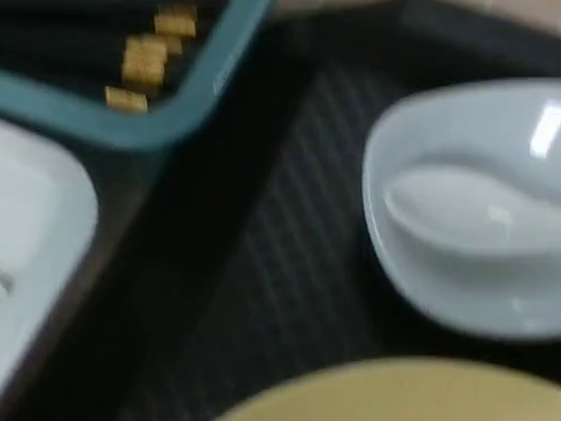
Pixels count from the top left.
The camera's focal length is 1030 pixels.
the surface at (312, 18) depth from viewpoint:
52.6 centimeters.
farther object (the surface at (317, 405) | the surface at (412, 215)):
The surface at (412, 215).
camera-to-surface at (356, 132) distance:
51.1 centimeters.
